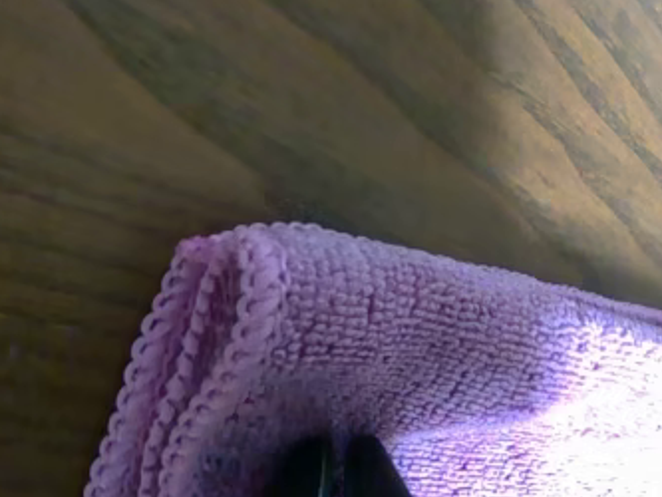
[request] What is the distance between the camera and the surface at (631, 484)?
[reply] 150 mm
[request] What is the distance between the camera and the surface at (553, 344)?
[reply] 112 mm
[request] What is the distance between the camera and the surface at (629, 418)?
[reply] 135 mm
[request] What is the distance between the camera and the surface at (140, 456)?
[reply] 82 mm
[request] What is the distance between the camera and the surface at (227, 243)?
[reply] 82 mm
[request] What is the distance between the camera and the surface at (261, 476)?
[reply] 90 mm
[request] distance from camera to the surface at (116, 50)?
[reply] 72 mm
